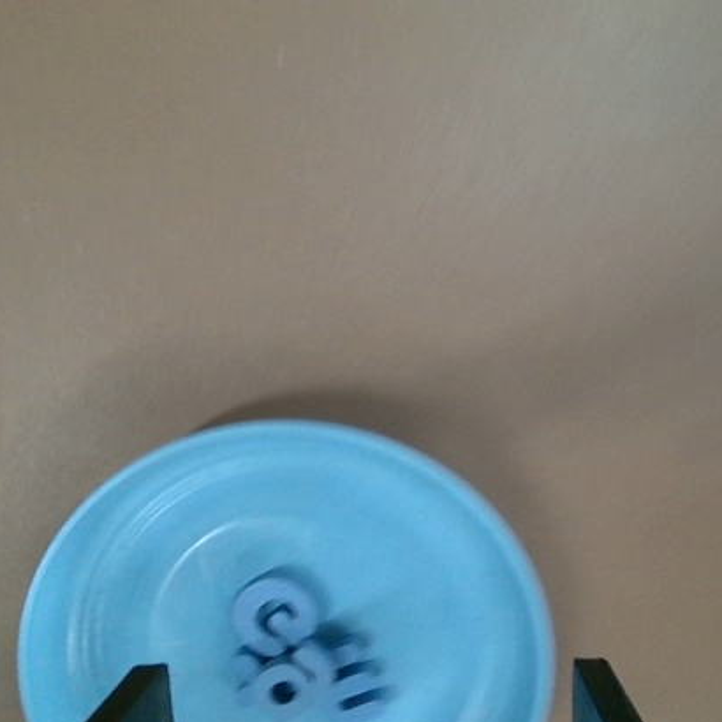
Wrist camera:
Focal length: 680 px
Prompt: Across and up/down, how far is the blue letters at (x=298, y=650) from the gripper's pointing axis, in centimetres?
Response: Left 3.4cm / down 3.8cm.

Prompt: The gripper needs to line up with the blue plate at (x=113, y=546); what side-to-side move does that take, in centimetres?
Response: Left 10.0cm.

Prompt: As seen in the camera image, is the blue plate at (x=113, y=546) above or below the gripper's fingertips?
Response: Above.

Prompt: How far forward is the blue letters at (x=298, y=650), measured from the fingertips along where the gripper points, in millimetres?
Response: About 93mm.

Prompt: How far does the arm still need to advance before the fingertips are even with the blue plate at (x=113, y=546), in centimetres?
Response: About 8.7cm.

